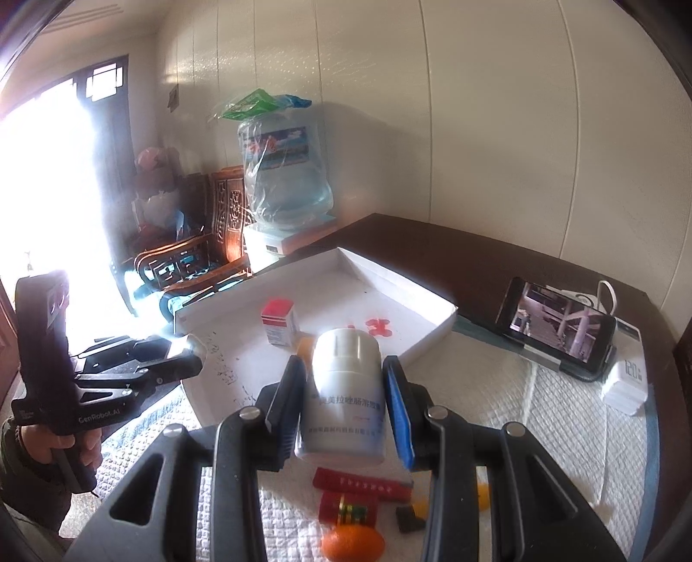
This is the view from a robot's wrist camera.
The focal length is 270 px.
Q: I want to know how far the quilted white cloth at (541, 415) is from the camera. Roughly is fine. Say it as you would aloud.
A: One hundred ninety-seven millimetres
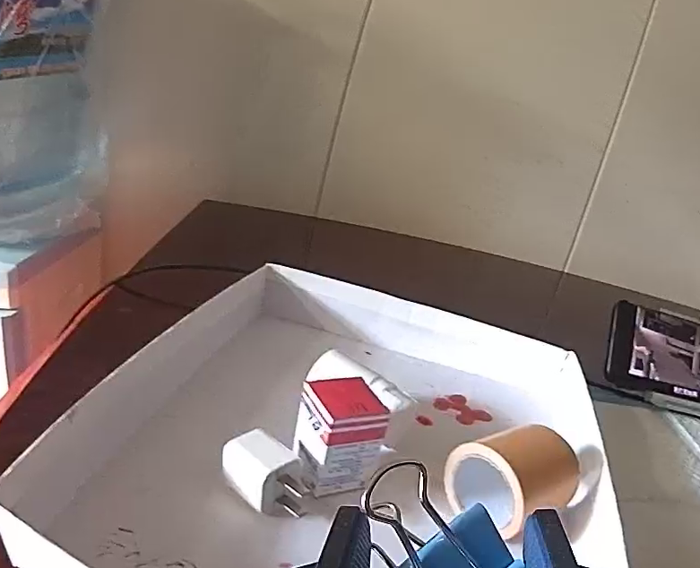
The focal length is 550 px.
Q: I want to know how far the brown tape roll at (514, 472) is from the camera. Roughly is fine. Say it as you would aloud.
A: Two hundred twenty-five millimetres
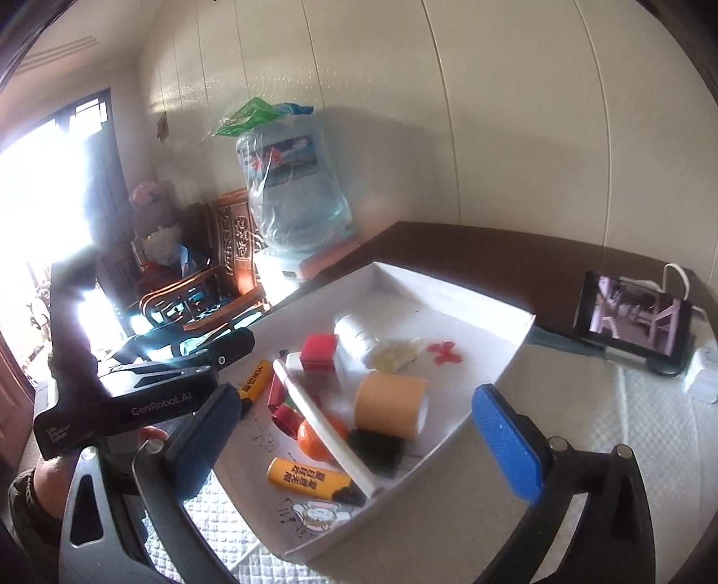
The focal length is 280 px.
Q: I want to know how far the white tray at (453, 288) is from the camera. Roughly is fine. Say it as you would aloud.
A: Three hundred sixteen millimetres
